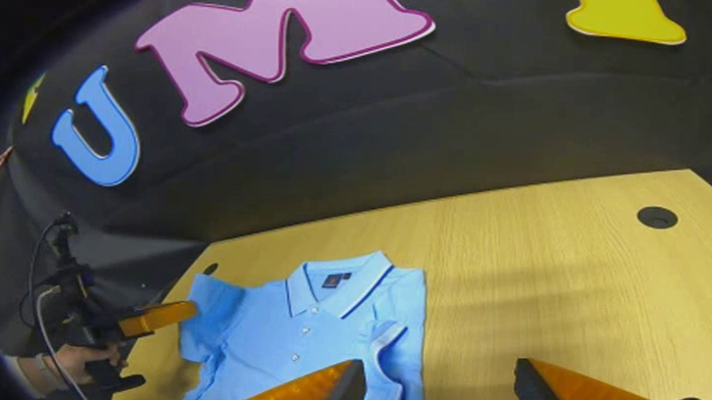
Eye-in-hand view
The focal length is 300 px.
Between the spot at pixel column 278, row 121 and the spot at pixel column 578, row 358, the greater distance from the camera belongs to the spot at pixel column 278, row 121.
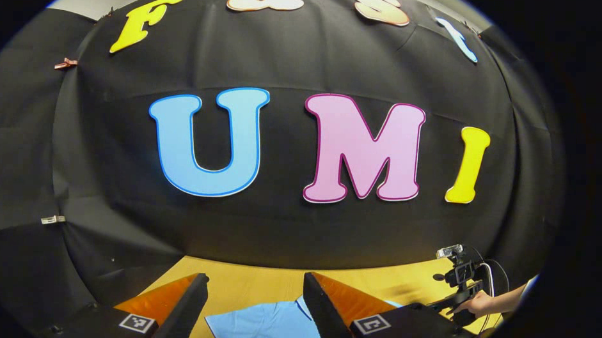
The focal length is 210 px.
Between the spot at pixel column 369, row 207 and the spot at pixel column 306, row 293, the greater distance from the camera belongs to the spot at pixel column 369, row 207.
